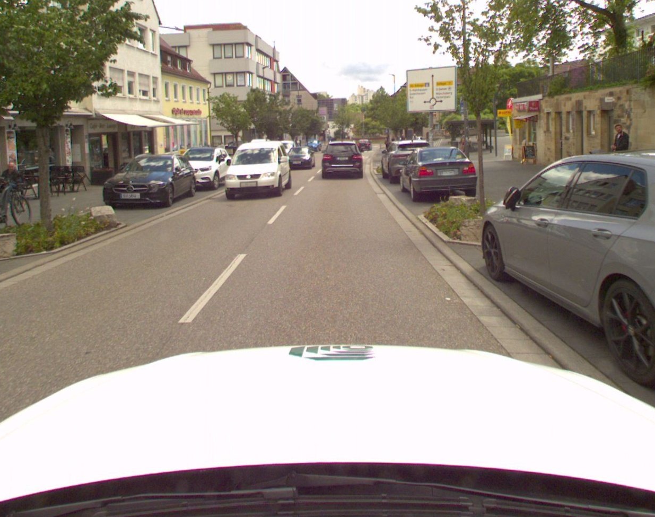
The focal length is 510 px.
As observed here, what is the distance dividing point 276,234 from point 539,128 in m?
20.3

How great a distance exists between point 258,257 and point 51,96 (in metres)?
5.14

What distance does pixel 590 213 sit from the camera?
3.89 meters

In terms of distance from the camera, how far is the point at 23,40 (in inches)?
360

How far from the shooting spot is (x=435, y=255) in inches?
295

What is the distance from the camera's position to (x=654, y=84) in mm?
13351

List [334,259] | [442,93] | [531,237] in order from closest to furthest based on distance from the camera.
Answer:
1. [531,237]
2. [334,259]
3. [442,93]

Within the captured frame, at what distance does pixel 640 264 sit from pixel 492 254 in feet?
9.34

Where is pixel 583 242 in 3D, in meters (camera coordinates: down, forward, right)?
(-0.13, 3.87, 1.88)

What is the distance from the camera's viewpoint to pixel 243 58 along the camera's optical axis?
61.5 metres

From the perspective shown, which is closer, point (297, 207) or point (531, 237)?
point (531, 237)

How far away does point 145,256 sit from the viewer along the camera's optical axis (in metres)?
7.94

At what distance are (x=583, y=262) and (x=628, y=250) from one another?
1.82 feet

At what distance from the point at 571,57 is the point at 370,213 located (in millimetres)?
21368

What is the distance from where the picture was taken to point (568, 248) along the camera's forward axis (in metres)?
4.09

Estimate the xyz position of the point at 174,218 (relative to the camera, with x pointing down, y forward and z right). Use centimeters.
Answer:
(-97, 1226, -365)

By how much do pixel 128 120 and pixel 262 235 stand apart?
16.3 meters

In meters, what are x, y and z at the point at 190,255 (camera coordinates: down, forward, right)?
(-0.07, 7.85, -2.06)

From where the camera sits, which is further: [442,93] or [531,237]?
[442,93]

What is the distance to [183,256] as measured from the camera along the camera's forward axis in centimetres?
774

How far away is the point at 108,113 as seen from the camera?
2213 cm

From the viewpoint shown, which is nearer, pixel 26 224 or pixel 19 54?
pixel 19 54

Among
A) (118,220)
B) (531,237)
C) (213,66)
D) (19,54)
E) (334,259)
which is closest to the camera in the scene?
(531,237)
